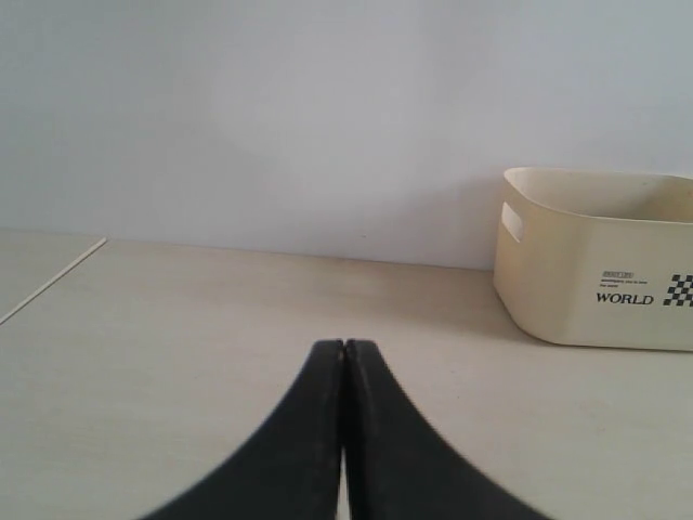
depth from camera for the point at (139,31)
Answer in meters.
0.633 meters
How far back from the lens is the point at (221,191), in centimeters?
71.0 centimeters
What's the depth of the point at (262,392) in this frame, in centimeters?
46.4 centimeters
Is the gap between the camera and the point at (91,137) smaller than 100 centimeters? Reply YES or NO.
YES
